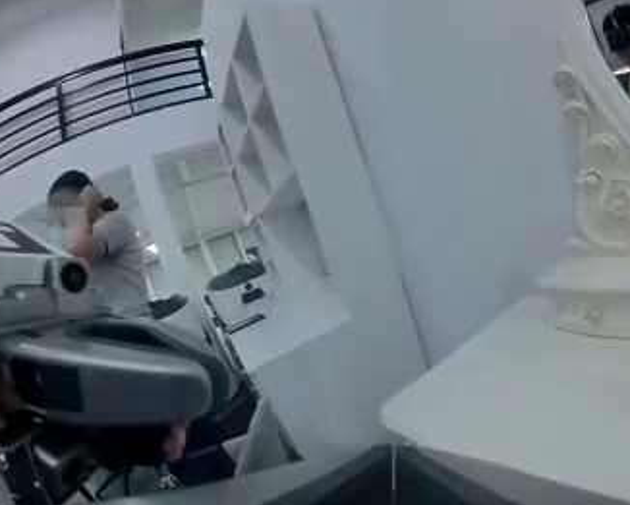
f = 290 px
What's the front-to-back distance from the spot at pixel (503, 453) to the spot at pixel (553, 314), relative to the camera (mm)? Answer in a sentence. Answer: Behind the spot at pixel (503, 453), at a greater camera distance, sits the spot at pixel (553, 314), by 158 mm.
What's the front-to-back distance from the spot at pixel (429, 333) to the spot at pixel (227, 221), relative to the camera (mm)? Answer in a sentence. Answer: Behind the spot at pixel (429, 333), at a greater camera distance, sits the spot at pixel (227, 221), by 3007 mm.
What's the front-to-back distance from the spot at pixel (445, 393) to the spot at pixel (373, 316), relative to the camera (mm)? Answer in a sentence. Answer: Behind the spot at pixel (445, 393), at a greater camera distance, sits the spot at pixel (373, 316), by 618 mm.
What's the z-distance of the spot at pixel (505, 182) from the camera (mm)? Tell me briefly. Answer: The depth of the spot at pixel (505, 182) is 533 mm.
